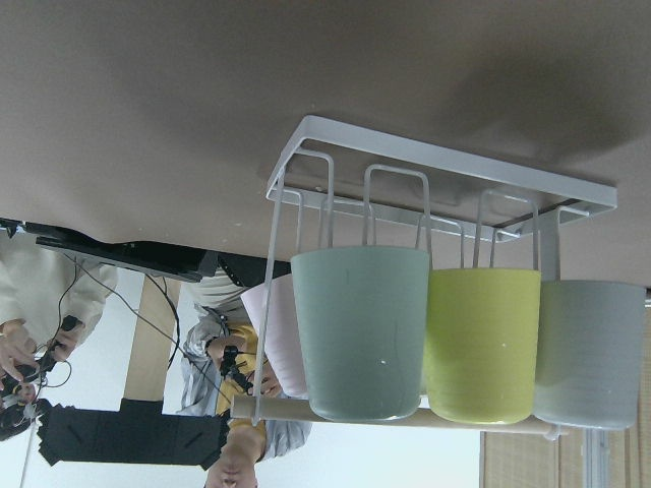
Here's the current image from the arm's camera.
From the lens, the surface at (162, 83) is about 0.257 m away.
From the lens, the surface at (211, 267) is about 0.739 m away.
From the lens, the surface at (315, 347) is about 0.236 m away.
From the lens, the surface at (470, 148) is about 0.294 m away.
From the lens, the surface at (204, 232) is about 0.597 m away.
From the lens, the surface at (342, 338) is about 0.227 m away.
